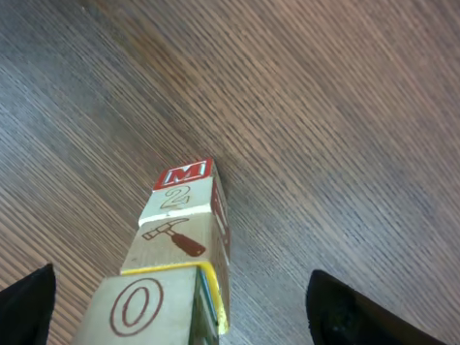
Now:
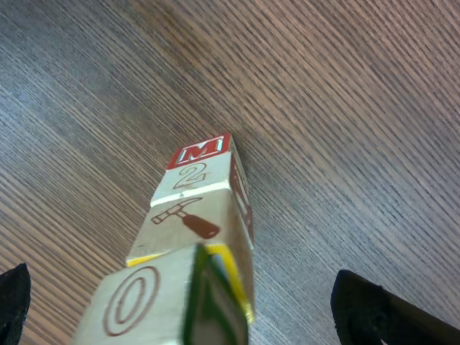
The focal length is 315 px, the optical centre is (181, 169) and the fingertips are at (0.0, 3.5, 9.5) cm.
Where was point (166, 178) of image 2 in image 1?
[153, 198]
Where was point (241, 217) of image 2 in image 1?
[220, 237]
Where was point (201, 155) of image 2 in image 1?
[185, 178]
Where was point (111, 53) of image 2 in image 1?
[107, 81]
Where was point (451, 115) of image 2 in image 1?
[405, 153]
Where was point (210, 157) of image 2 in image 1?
[194, 180]
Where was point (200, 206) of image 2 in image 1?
[187, 227]
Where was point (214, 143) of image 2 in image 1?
[197, 167]
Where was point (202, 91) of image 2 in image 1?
[189, 119]
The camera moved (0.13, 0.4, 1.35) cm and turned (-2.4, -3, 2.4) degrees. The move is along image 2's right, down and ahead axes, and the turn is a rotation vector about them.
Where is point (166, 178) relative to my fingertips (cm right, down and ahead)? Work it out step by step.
In image 1: (153, 198)
Lens distortion: small
Without the rotation = (153, 198) rotated by (2.4, 3, -2.4) degrees = (171, 185)
Parallax in y = 185 − 178 = 7 px, too small to triangulate
Depth ≈ 13.3 cm
Right of the camera = (x − centre x) × depth / focal length = (166 − 181) × 13.3 / 315 = -0.6 cm
Down from the camera = (y − centre y) × depth / focal length = (178 − 169) × 13.3 / 315 = 0.4 cm
Offset = (right, down, depth) − fingertips = (-0.6, 0.4, 13.3) − (0.0, 3.5, 9.5) = (-0.6, -3.1, 3.8) cm
Is that point where the fingertips would close? no
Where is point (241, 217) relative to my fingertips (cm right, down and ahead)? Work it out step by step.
In image 1: (220, 237)
Lens distortion: small
Without the rotation = (220, 237) rotated by (2.4, 3, -2.4) degrees = (239, 222)
Parallax in y = 222 − 217 = 5 px, too small to triangulate
Depth ≈ 10.7 cm
Right of the camera = (x − centre x) × depth / focal length = (241 − 181) × 10.7 / 315 = 2.0 cm
Down from the camera = (y − centre y) × depth / focal length = (217 − 169) × 10.7 / 315 = 1.6 cm
Offset = (right, down, depth) − fingertips = (2.0, 1.6, 10.7) − (0.0, 3.5, 9.5) = (2.0, -1.9, 1.2) cm
Is that point where the fingertips would close? no
